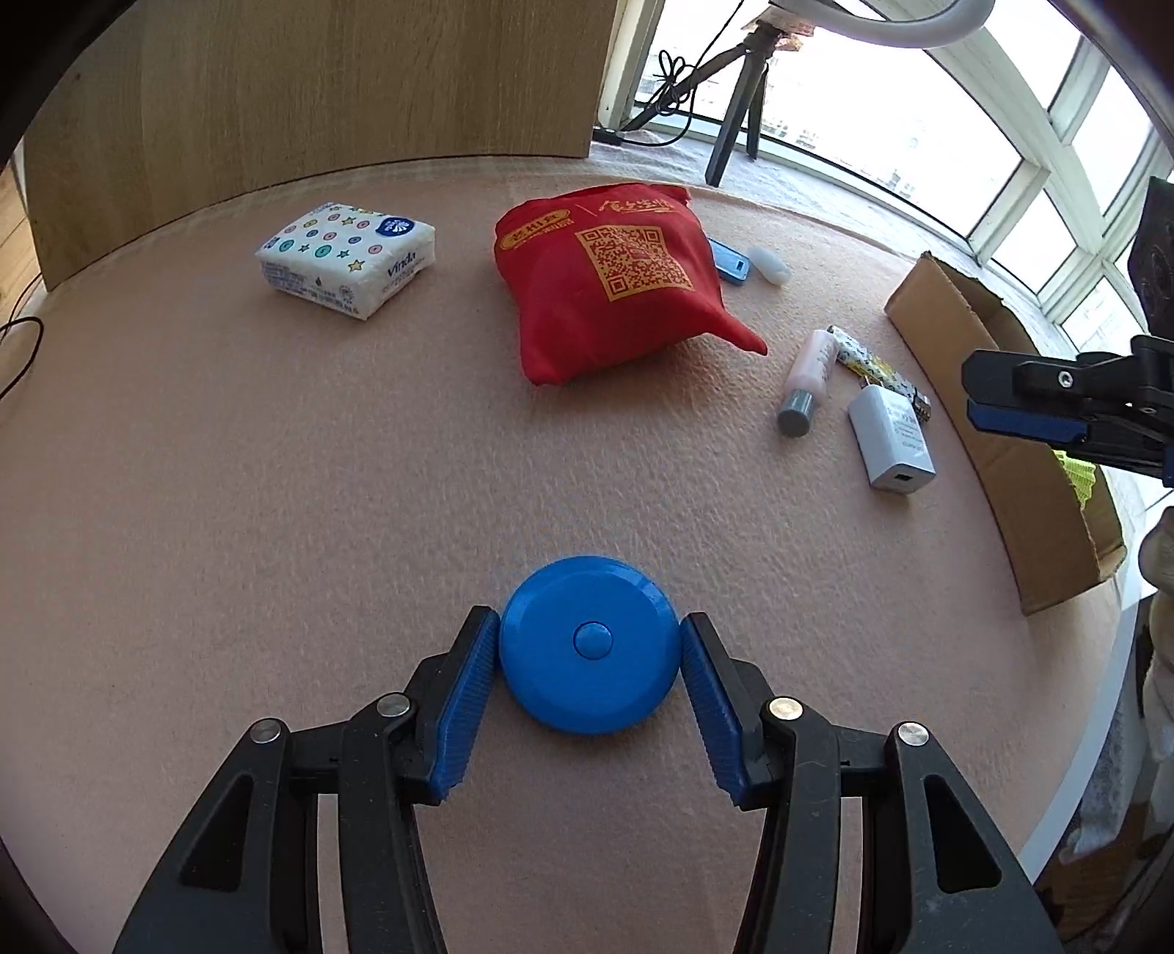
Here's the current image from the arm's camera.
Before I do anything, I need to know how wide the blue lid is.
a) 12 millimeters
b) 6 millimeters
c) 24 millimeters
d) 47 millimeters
d
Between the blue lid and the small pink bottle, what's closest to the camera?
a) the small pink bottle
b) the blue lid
b
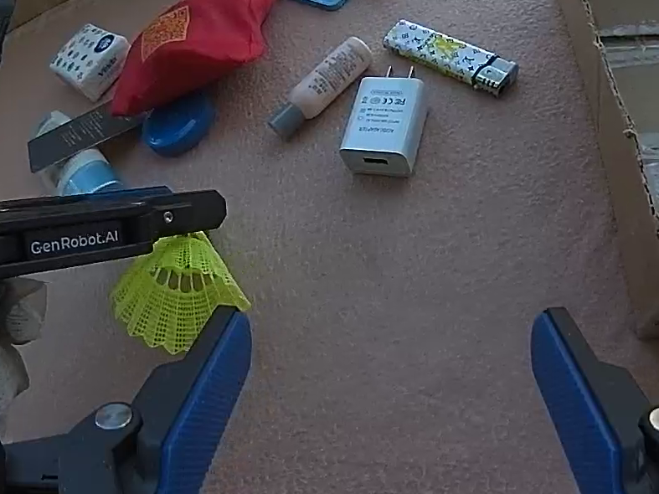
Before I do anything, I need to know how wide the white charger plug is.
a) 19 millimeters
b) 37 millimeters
b
